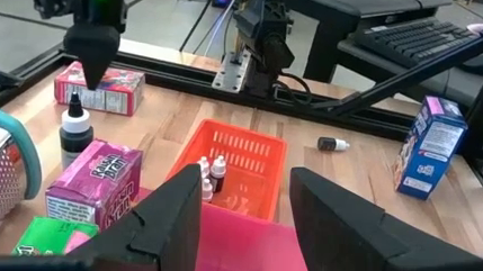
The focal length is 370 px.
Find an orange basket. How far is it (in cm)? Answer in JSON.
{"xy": [251, 151], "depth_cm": 47.7}
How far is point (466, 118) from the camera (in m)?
0.601
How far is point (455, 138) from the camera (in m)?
0.445
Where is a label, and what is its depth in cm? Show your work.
Position in the image: (444, 135)
Endpoints: (427, 135), (456, 143)
Size in the image = √((456 - 427)² + (143 - 135)²) = 30 px
Actual size ≈ 3.5 cm
Depth = focal length × actual size / size in the image = 370 × 3.5 / 30 = 43.2 cm
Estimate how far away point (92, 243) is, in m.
0.063
